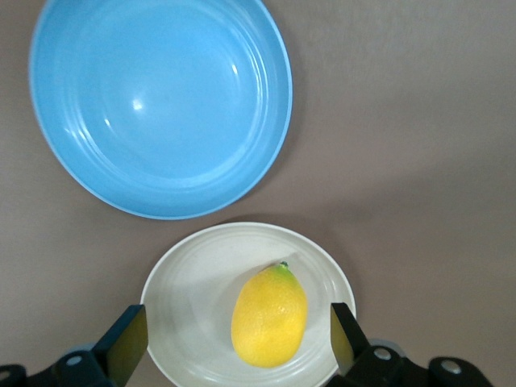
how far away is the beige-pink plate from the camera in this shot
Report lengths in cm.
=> ~29.7 centimeters.
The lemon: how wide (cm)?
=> ~6.0 centimeters.
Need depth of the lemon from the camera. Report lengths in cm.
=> ~24.4 centimeters.
